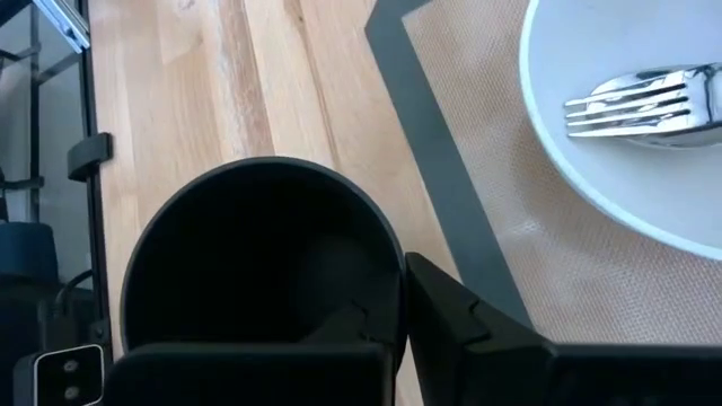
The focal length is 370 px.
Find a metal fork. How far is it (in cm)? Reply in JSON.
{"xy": [656, 105], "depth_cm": 16.3}
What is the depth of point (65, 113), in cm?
37.4
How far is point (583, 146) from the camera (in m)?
0.18
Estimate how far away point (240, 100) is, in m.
0.28
